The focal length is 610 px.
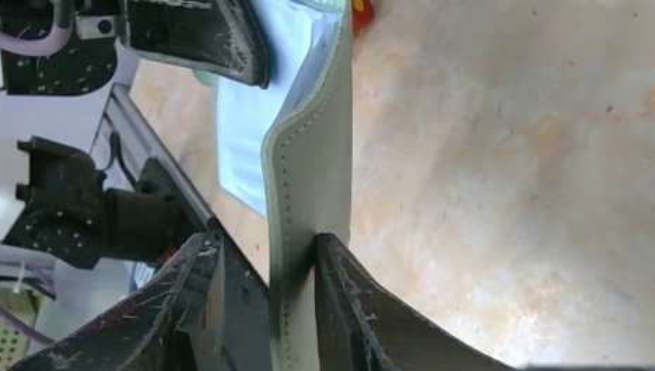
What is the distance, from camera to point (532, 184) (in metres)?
0.279

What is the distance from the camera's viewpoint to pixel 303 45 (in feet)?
0.613

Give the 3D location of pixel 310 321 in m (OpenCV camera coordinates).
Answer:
(-0.005, 0.034, 0.154)

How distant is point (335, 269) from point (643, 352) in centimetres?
17.1

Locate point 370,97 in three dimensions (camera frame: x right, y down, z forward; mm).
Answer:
(25, -55, 375)

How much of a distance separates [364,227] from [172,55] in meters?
0.171

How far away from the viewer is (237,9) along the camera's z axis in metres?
0.198

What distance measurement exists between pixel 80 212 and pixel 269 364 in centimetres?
18.7

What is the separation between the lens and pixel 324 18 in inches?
7.03

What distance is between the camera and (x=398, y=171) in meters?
0.347

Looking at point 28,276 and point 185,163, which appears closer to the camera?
point 185,163

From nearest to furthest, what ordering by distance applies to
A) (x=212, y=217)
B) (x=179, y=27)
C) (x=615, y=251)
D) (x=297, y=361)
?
(x=297, y=361) → (x=179, y=27) → (x=615, y=251) → (x=212, y=217)

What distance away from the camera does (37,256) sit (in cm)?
81.4

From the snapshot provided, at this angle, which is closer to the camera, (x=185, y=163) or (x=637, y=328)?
(x=637, y=328)

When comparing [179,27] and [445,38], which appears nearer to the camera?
[179,27]

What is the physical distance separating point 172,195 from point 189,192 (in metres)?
0.020

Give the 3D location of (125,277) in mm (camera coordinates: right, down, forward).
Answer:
(-216, 98, 634)

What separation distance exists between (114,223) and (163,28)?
302 mm

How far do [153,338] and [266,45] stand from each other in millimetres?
137

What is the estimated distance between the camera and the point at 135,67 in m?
0.764

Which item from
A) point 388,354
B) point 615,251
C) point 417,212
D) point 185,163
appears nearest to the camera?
point 388,354

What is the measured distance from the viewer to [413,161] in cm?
33.9

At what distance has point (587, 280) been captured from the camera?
253mm
